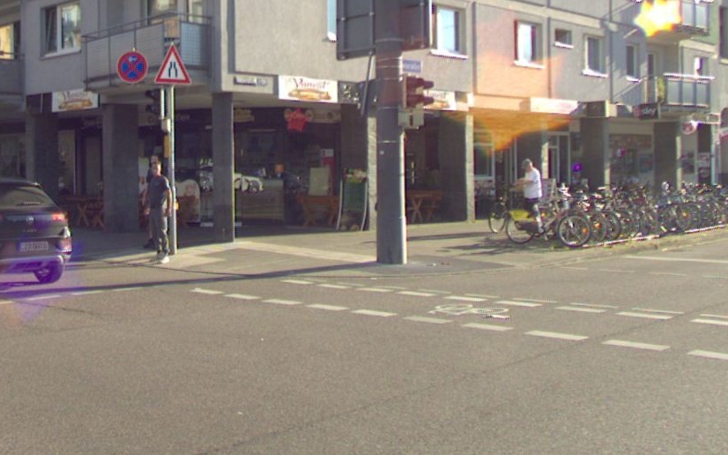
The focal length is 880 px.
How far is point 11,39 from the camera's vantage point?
77.3ft

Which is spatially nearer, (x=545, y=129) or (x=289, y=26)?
(x=289, y=26)

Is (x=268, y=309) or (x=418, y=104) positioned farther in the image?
(x=418, y=104)

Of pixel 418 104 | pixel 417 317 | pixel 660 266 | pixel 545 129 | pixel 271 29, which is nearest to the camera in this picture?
pixel 417 317

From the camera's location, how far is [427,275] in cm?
1480

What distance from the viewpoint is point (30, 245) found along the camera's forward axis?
11.0 m

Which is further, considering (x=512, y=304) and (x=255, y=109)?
(x=255, y=109)

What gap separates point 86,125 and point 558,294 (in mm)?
17150

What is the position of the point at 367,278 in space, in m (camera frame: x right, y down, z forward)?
(0.01, 0.77, 14.26)

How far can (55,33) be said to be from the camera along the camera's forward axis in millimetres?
21487

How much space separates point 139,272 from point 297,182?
1358 cm

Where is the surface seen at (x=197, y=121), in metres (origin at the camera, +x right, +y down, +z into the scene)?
(-4.30, -2.69, 22.71)

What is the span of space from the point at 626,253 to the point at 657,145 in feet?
67.4

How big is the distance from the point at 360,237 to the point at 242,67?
527cm

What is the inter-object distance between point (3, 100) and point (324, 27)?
28.8 ft

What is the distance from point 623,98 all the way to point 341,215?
1484 cm

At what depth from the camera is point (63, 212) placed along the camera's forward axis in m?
11.6

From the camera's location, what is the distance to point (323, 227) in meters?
24.3

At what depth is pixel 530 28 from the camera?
28266 mm

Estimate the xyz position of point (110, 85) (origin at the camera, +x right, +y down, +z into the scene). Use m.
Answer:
(-5.52, -3.02, 18.69)

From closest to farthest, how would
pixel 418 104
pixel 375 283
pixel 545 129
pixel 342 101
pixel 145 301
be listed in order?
pixel 145 301 < pixel 375 283 < pixel 418 104 < pixel 342 101 < pixel 545 129

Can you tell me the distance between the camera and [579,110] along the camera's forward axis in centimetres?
3057

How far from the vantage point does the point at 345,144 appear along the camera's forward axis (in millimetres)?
22260
